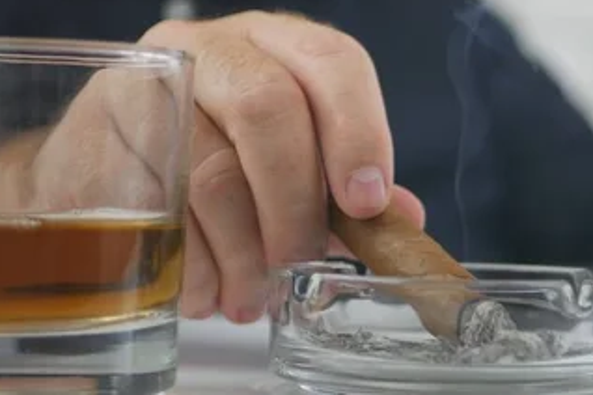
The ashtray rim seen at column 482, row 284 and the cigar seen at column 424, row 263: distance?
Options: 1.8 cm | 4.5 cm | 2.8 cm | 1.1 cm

4.5 cm

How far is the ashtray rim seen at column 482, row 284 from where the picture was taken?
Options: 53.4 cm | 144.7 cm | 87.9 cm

53.4 cm

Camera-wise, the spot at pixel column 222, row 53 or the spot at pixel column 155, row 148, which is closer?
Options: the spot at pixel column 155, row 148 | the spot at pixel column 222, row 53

the spot at pixel column 155, row 148

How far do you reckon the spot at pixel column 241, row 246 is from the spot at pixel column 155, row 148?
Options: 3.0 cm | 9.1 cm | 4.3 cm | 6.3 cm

9.1 cm

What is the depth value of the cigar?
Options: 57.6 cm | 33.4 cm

57.6 cm

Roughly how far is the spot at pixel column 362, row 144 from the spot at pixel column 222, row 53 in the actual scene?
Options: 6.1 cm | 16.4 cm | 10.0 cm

6.1 cm

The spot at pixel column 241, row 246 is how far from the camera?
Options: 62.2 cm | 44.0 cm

62.2 cm

